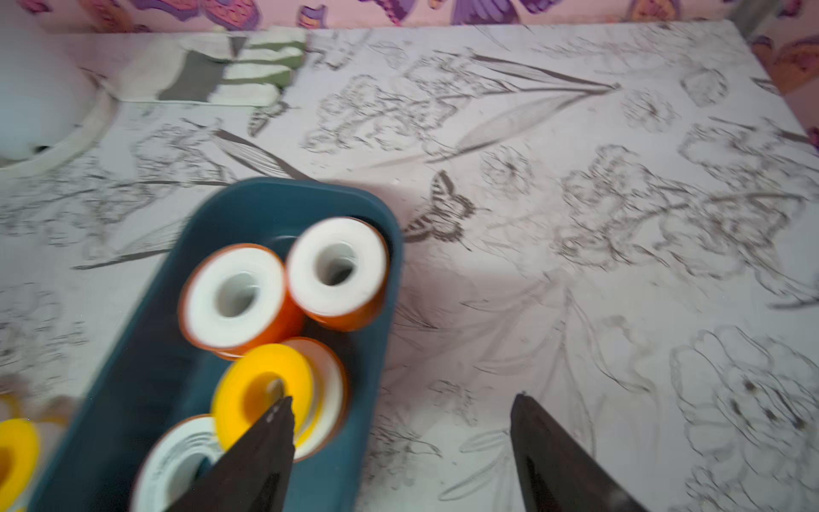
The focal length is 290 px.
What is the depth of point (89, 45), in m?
0.45
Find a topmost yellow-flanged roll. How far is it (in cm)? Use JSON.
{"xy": [271, 374], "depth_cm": 17.8}
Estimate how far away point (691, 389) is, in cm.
20.5
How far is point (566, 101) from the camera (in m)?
0.33
